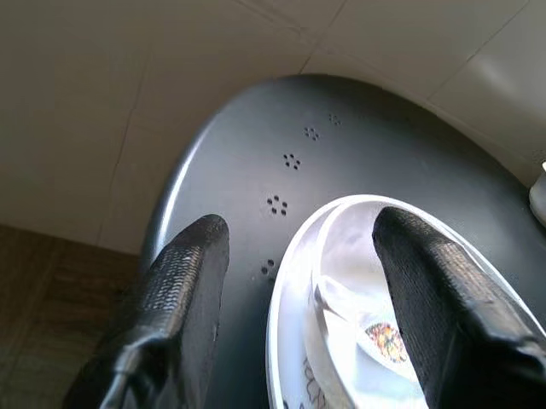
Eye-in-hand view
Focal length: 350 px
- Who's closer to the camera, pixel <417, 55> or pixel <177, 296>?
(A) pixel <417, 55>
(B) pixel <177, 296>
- (B) pixel <177, 296>
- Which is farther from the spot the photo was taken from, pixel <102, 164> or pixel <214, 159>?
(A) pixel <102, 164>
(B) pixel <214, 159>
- (A) pixel <102, 164>
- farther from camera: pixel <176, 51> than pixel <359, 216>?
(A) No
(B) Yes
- (B) Yes
